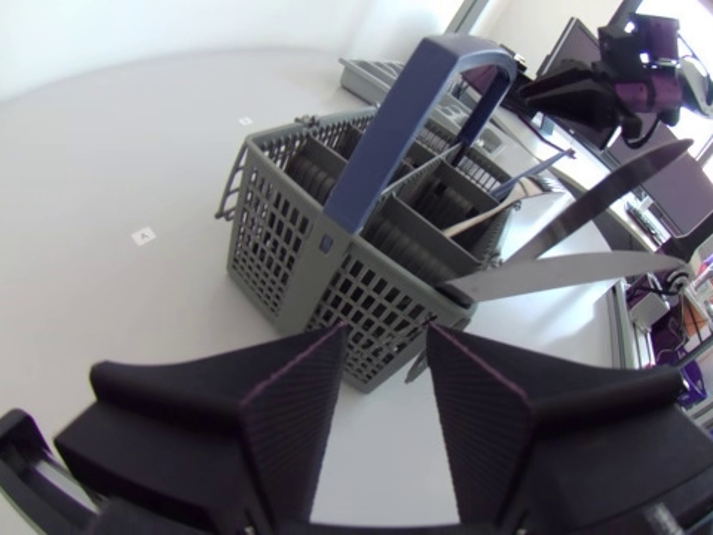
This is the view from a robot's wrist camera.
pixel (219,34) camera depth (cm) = 51.1
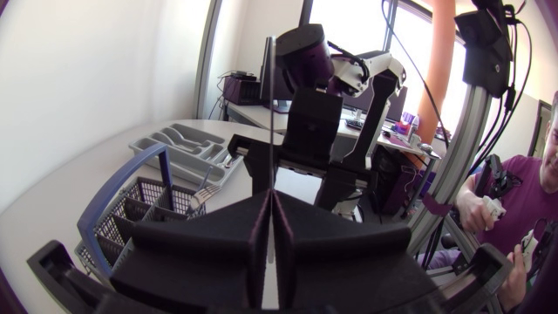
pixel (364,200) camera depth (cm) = 189.0
